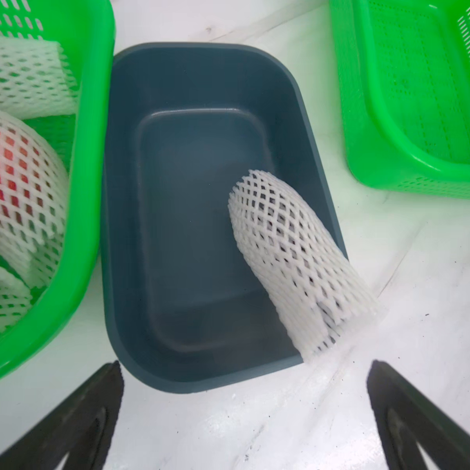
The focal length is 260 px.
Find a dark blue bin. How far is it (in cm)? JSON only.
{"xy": [209, 118], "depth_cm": 27.1}
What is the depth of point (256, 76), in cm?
24.4
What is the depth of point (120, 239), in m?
0.186
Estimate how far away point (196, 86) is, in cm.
24.8
